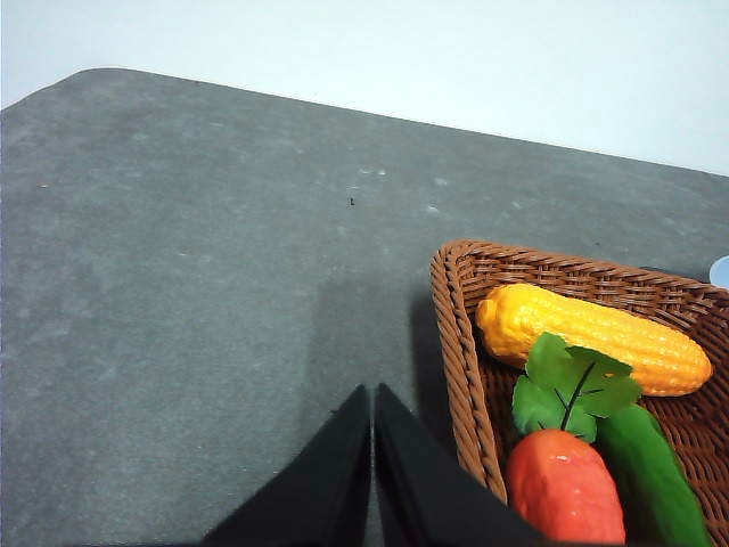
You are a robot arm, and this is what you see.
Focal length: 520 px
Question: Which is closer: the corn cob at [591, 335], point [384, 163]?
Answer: The corn cob at [591, 335]

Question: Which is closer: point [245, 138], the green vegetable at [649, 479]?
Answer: The green vegetable at [649, 479]

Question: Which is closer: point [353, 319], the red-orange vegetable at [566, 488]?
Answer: The red-orange vegetable at [566, 488]

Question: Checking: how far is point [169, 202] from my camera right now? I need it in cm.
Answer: About 41.9 cm

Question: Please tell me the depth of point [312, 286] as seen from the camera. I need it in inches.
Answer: About 14.2 in

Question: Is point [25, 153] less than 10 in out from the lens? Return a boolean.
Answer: False

